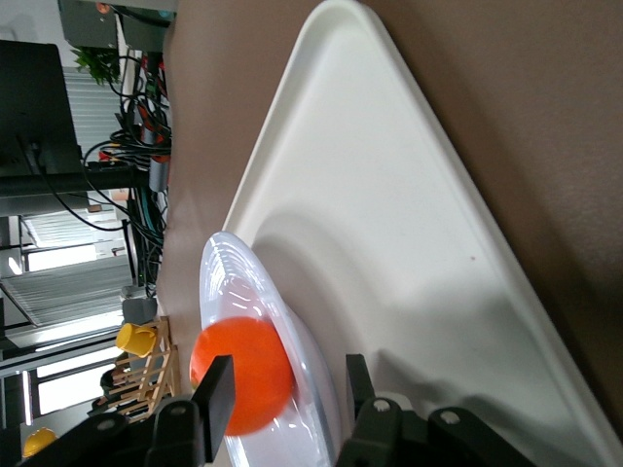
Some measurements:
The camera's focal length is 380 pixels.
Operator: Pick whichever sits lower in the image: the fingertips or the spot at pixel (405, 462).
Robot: the spot at pixel (405, 462)
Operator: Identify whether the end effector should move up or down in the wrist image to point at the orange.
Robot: down
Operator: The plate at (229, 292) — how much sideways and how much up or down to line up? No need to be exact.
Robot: left 48 mm / up 8 mm
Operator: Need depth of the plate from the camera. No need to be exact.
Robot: 265 mm
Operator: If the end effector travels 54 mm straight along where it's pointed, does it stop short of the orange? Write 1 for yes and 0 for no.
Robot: 0
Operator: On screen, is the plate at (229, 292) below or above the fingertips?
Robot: above
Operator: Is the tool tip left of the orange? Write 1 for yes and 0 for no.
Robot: 0
